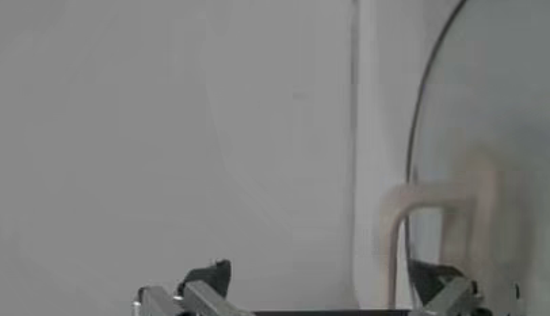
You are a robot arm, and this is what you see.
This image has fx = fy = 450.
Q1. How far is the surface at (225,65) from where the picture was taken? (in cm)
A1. 49.2

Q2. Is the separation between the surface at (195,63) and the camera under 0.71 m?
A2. Yes

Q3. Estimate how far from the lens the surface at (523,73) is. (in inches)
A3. 7.7

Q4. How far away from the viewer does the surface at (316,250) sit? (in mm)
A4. 562

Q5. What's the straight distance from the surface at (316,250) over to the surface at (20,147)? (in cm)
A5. 36.0

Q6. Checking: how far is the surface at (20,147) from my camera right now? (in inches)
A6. 19.6

